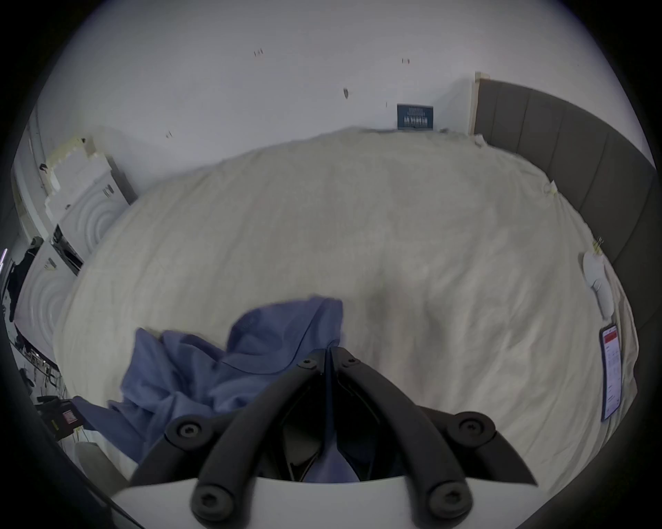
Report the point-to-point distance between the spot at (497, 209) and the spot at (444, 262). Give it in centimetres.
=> Somewhere around 18.7 cm.
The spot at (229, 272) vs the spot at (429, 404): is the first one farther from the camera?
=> Yes.
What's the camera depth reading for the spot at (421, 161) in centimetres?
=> About 40.1 cm.
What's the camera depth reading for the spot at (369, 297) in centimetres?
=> I'd estimate 21.5 cm.
